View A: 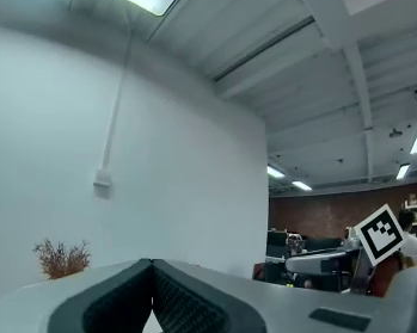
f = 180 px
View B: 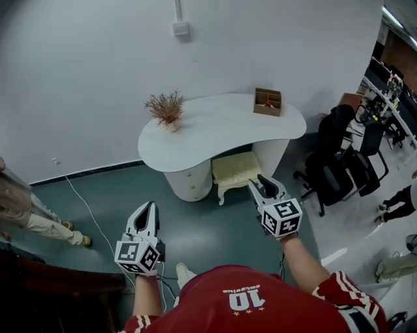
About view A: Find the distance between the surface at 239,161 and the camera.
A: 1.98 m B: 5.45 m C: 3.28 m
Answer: A: 1.98 m
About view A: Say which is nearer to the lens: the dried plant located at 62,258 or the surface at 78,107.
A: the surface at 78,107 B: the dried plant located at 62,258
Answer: B: the dried plant located at 62,258
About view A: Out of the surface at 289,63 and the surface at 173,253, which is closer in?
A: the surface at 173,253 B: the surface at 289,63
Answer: A: the surface at 173,253
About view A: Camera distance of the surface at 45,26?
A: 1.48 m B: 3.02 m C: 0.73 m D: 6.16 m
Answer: C: 0.73 m
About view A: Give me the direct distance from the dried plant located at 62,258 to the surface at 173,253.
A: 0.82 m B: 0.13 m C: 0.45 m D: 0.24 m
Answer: A: 0.82 m
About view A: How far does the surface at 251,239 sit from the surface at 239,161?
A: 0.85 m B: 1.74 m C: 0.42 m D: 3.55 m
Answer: A: 0.85 m
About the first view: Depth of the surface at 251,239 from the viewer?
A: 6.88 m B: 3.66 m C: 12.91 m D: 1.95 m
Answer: D: 1.95 m
